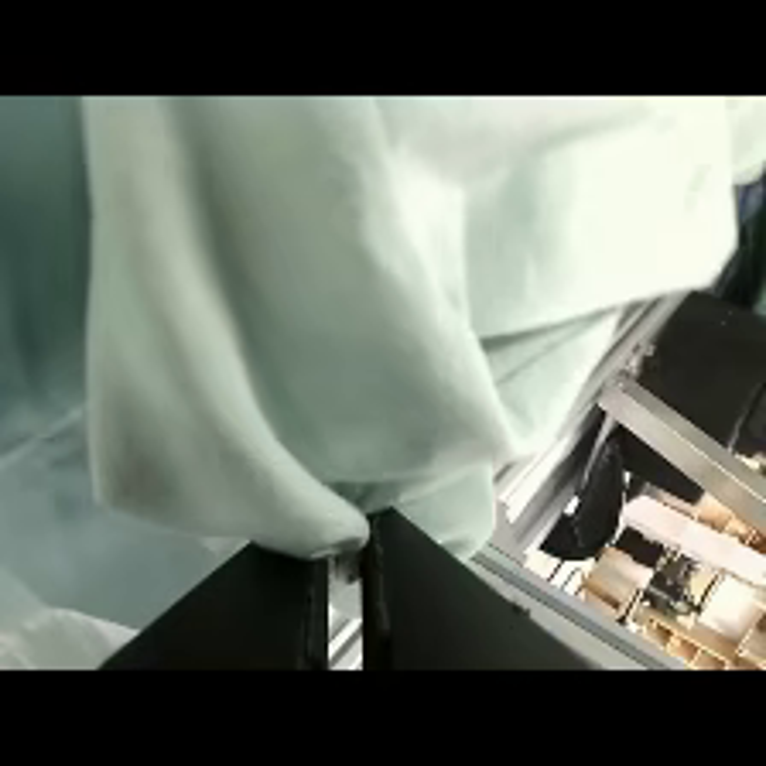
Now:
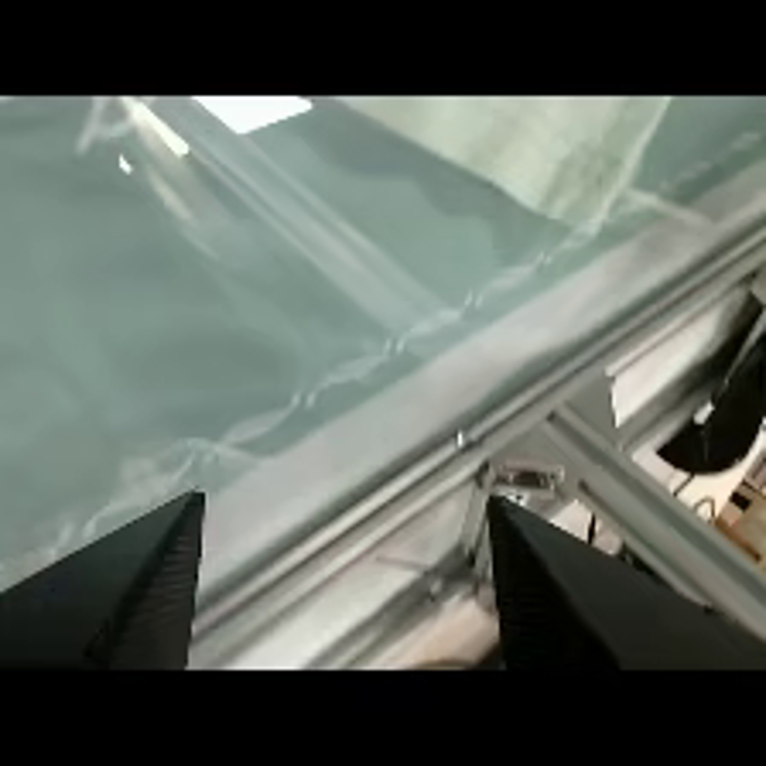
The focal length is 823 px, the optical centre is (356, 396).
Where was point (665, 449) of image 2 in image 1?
[545, 544]
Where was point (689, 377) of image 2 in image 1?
[555, 476]
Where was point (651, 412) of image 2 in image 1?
[531, 512]
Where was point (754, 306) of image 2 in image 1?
[597, 411]
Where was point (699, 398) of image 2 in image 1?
[567, 493]
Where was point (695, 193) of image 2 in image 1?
hidden
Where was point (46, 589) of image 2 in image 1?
on the gripper
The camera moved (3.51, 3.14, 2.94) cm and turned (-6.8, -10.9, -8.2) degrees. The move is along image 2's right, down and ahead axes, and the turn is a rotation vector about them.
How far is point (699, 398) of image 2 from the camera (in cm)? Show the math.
Same point in image 1: (567, 493)
Lens distortion: small
With the camera's turn undone = (567, 493) rotated by (6.8, 10.9, 8.2) degrees = (731, 441)
Disparity in y = 441 - 398 = 43 px
Pixels from centre = 441 - 396 = 45 px
Depth = (focal length × move down - pixels from centre × move ahead) / disparity = (823 × 3.14 - 45 × 2.94) / 43 = (2584.22 - 132.3) / 43 = 2451.92 / 43 = 57.0 cm
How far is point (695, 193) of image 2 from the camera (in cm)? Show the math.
Same point in image 1: hidden, so can't triangulate
Estimated depth ≈ 35.0 cm
